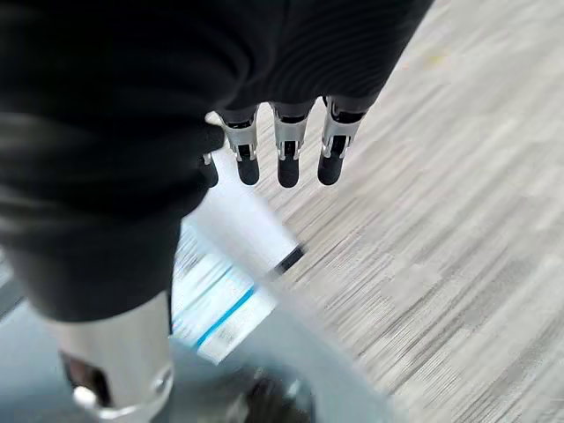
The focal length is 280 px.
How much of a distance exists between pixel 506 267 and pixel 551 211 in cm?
20.8

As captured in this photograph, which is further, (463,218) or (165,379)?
(463,218)

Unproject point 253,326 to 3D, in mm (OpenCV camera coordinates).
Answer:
(-18, 123, 340)

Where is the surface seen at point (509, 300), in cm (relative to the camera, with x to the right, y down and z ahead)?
(52.1, 16.3, 60.2)

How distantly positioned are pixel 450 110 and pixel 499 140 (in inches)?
6.39

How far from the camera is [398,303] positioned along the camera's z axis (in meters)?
0.673

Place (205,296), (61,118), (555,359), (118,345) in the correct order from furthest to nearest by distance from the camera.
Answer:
(555,359) → (205,296) → (118,345) → (61,118)

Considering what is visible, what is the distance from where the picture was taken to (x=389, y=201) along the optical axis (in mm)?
787

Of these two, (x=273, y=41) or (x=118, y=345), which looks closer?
(x=273, y=41)

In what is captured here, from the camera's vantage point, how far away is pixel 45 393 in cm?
25.6

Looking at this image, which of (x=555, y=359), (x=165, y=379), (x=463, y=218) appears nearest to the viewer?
(x=165, y=379)

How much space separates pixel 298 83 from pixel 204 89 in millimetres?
39

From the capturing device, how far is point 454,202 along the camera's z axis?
0.756 metres

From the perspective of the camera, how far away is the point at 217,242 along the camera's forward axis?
267 mm

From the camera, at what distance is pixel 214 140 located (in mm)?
69

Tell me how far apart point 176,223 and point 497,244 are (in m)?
0.857

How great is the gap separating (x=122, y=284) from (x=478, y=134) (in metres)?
1.043

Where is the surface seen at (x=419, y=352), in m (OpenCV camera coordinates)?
(0.329, 0.279, 0.613)

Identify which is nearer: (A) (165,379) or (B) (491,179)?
(A) (165,379)

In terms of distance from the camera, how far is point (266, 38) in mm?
61

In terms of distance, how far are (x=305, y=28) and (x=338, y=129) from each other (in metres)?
0.082

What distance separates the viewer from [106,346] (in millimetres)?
85

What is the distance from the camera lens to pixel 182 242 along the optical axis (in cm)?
24.5
